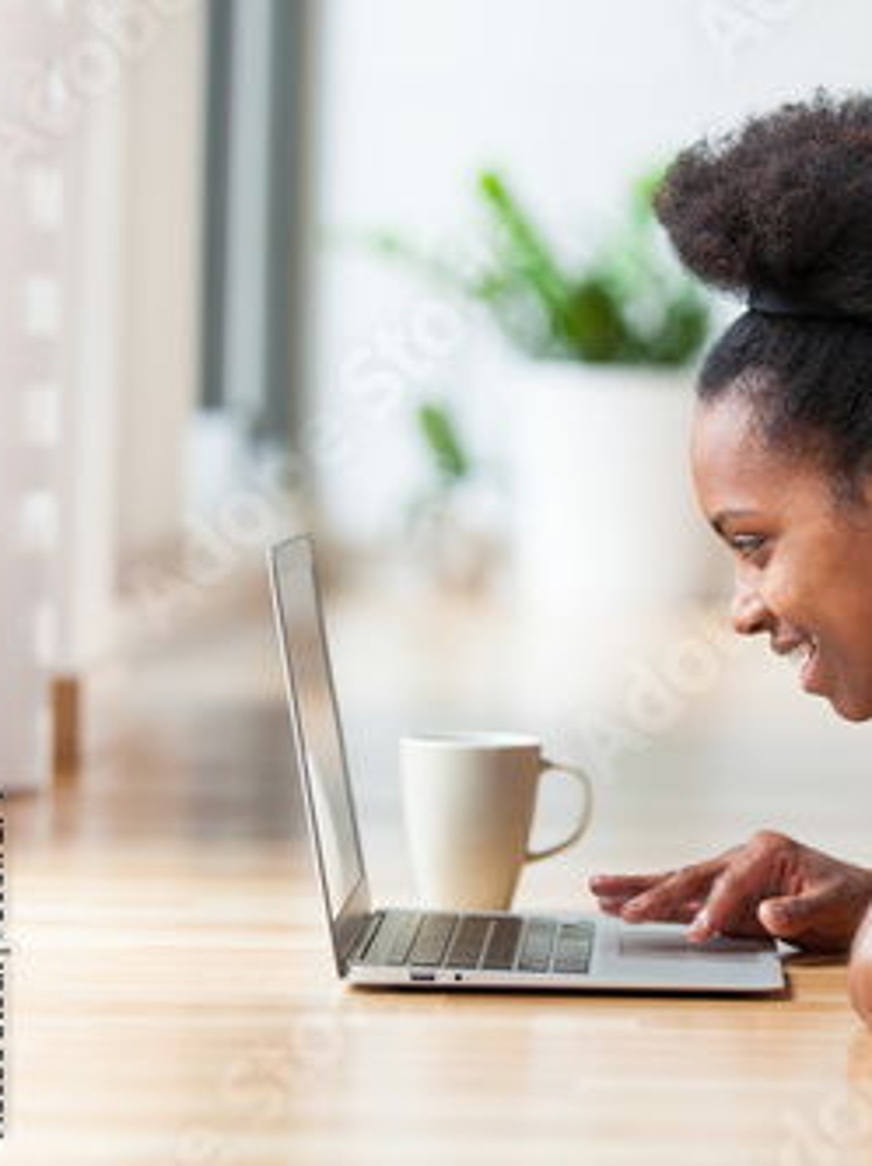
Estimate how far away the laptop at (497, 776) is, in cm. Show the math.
Opposite edges: (269, 551), (783, 991)
Real size ≈ 38.3 cm
Apparent size = √((783 − 269)² + (991 − 551)²) = 677 px
Focal length ≈ 3900 px
Distance = focal length × real size / apparent size = 3900 × 38.3 / 677 = 220.6 cm
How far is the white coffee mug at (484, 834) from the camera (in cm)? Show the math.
Opposite edges: (402, 814), (592, 814)
Real size ≈ 11.4 cm
Apparent size = 592 − 402 = 190 px
Distance = focal length × real size / apparent size = 3900 × 11.4 / 190 = 234.0 cm
